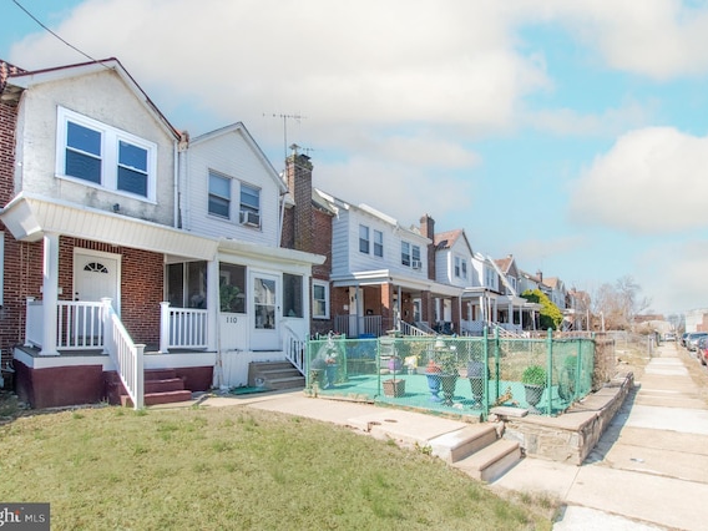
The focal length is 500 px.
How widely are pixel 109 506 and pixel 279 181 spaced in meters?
13.2

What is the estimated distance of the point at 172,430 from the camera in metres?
6.34

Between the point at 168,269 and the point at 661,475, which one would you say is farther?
the point at 168,269

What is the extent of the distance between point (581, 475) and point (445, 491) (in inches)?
104

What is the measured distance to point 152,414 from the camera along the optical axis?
25.0ft

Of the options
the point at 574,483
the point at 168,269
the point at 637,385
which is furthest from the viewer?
the point at 637,385

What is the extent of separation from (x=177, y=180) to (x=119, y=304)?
3.65 meters

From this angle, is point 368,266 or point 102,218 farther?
point 368,266

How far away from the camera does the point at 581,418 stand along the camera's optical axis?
8285 mm

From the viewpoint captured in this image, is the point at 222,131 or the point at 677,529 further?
the point at 222,131

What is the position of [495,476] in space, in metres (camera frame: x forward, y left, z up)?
(6.81, -1.95, -2.91)

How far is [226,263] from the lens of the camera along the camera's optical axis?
1319 cm

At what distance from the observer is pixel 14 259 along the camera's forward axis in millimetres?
9980

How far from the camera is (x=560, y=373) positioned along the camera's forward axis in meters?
9.44

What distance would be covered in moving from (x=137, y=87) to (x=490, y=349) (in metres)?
10.4

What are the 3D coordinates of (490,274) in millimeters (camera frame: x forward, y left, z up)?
(39128, -10788, -738)

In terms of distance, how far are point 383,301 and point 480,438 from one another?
1359 cm

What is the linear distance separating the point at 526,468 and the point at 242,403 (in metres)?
5.37

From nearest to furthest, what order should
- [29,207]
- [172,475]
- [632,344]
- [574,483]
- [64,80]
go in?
[172,475] < [574,483] < [29,207] < [64,80] < [632,344]

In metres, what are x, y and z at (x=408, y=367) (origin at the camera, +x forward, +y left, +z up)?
(10.70, -1.17, -2.19)

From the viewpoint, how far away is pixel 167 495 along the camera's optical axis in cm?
439

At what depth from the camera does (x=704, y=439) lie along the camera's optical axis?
29.7ft

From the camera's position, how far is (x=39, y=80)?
1030cm
